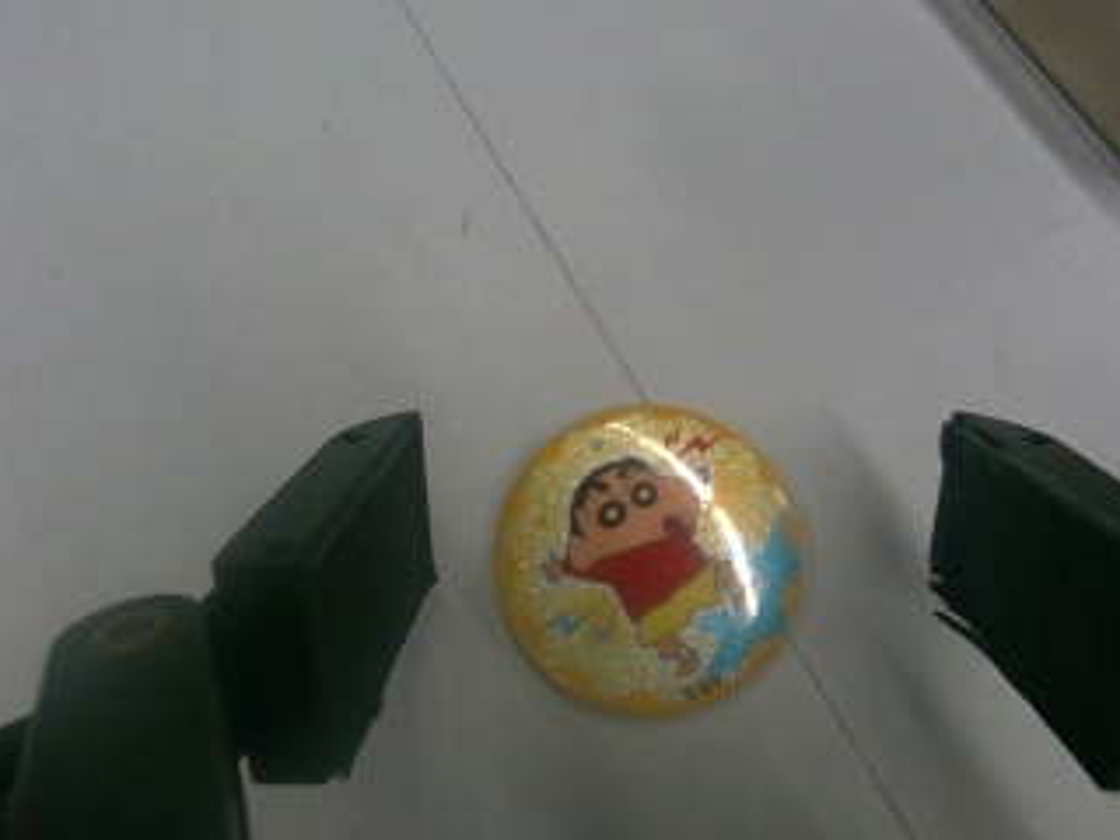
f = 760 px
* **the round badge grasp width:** 4.3 cm
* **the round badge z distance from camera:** 10.9 cm
